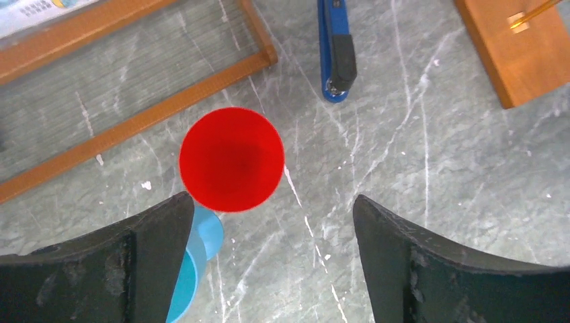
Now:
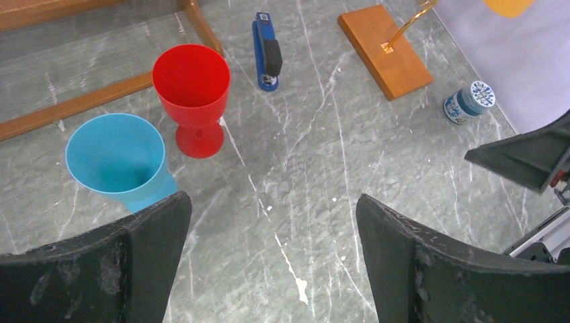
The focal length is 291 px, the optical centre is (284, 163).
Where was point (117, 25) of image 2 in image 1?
[146, 18]
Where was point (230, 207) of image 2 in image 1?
[283, 255]
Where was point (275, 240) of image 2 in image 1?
[332, 294]
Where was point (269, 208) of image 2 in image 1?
[327, 257]
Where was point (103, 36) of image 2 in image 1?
[132, 37]
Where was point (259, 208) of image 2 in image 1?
[316, 256]
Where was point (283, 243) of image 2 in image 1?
[341, 298]
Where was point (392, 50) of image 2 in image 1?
[526, 26]
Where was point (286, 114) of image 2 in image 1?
[356, 135]
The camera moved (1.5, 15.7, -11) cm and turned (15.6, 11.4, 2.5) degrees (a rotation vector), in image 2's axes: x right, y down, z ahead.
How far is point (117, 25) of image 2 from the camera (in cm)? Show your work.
In image 1: (146, 18)
Lens distortion: small
With the camera's turn undone = (146, 18) rotated by (-15.6, -11.4, -2.5) degrees = (79, 103)
Shift in y = 103 − 25 = 78 px
Pixels from centre = 103 − 163 = -60 px
Depth = (focal length × move down − pixels from centre × move ahead) ÷ shift = (291 × 15.7 − (-60) × (-11)) ÷ 78 = (4568.7 − 660) ÷ 78 = 3908.7 ÷ 78 = 50.1 cm
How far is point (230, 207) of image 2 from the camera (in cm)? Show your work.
In image 1: (283, 255)
Lens distortion: small
With the camera's turn undone = (283, 255) rotated by (-15.6, -11.4, -2.5) degrees = (226, 358)
Shift in y = 358 − 207 = 151 px
Pixels from centre = 358 − 163 = 195 px
Depth = (focal length × move down − pixels from centre × move ahead) ÷ shift = (291 × 15.7 − 195 × (-11)) ÷ 151 = (4568.7 − (-2145)) ÷ 151 = 6713.7 ÷ 151 = 44.5 cm
